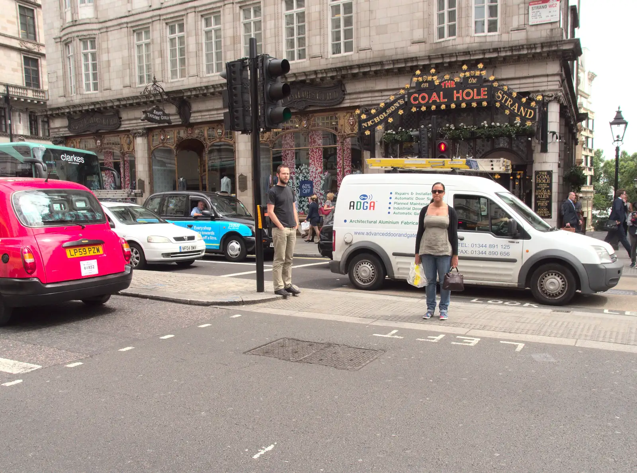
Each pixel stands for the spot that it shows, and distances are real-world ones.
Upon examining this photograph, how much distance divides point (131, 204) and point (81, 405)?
33.6ft

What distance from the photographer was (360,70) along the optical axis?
20.0 metres

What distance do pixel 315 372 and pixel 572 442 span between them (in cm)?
220

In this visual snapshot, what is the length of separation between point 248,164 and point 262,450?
20665 millimetres

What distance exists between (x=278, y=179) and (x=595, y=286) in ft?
16.4

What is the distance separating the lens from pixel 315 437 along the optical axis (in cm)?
357

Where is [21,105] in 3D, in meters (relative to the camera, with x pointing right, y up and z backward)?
(-26.41, 11.65, -47.78)

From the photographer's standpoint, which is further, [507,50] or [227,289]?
[507,50]

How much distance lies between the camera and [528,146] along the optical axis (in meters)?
17.6

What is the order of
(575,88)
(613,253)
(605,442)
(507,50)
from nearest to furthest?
(605,442), (613,253), (507,50), (575,88)

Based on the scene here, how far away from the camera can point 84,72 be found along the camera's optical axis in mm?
27688

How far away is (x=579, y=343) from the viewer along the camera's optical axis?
5820mm

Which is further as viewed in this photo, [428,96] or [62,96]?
[62,96]

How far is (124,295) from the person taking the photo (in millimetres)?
8719

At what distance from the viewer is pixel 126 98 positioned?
26.0m

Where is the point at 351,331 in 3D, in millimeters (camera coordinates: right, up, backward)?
(393, -1135, -6434)

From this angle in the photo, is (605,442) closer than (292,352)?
Yes

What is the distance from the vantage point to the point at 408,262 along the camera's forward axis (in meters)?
9.28

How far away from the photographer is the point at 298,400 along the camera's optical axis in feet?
13.9

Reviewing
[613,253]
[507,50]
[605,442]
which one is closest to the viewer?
[605,442]

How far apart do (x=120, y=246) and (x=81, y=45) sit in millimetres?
24154

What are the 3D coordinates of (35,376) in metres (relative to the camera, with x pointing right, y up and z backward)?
(-2.56, -1.27, -4.86)

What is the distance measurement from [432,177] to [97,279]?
545 cm
